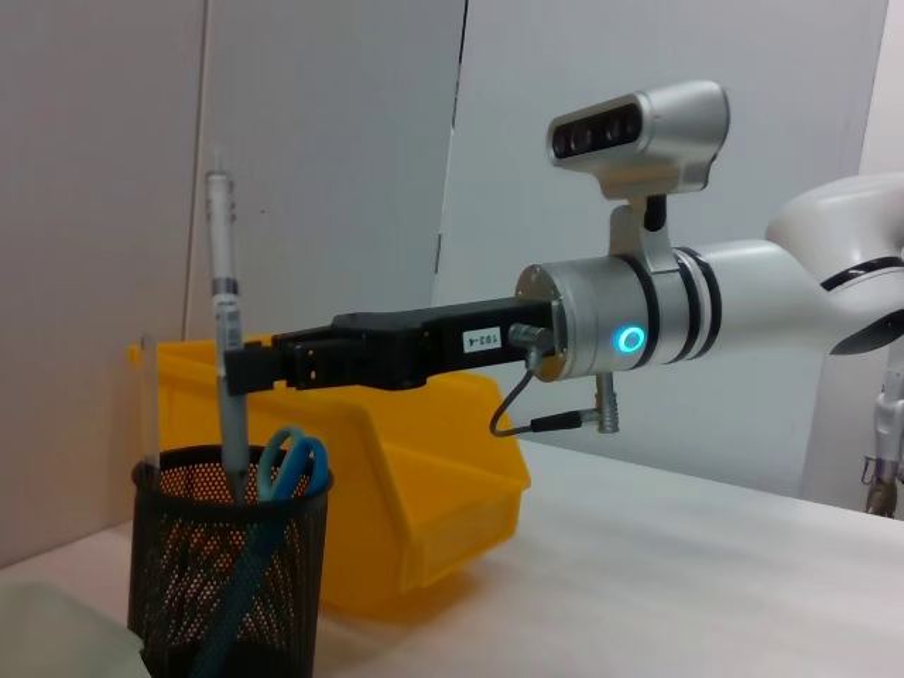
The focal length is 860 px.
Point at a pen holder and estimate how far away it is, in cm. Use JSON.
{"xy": [208, 554], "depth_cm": 33.0}
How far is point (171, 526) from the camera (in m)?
0.327
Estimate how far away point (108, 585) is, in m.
0.480
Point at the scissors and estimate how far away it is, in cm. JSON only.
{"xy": [305, 458], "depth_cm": 37.7}
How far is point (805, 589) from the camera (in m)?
0.583
